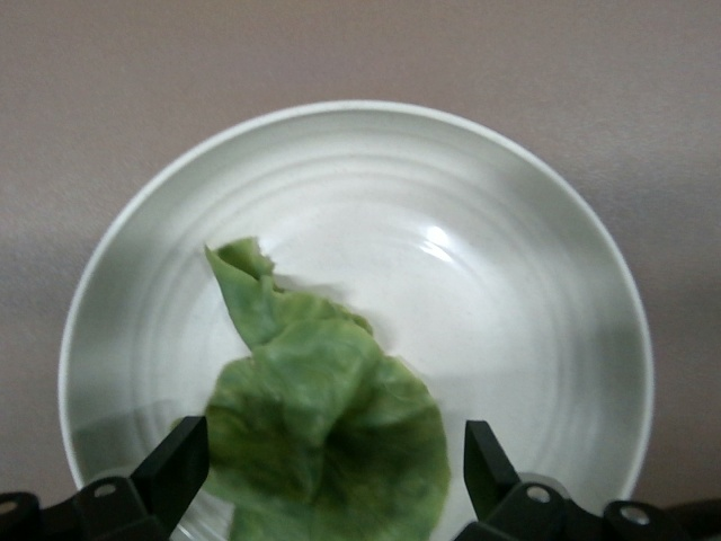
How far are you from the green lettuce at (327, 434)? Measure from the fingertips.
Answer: 1.8 centimeters
